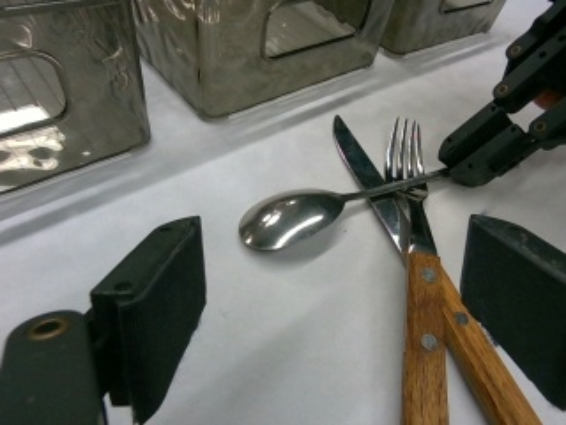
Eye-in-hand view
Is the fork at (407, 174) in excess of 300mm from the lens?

nope

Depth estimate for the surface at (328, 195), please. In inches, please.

Roughly 7.4in from the viewpoint.

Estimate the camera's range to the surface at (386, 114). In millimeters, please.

About 254mm from the camera.

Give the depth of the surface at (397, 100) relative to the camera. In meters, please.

0.267m, roughly.

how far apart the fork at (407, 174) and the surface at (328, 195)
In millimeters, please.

Close to 58mm.

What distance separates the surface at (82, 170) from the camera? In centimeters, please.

The camera is 19.0cm from the surface at (82, 170).

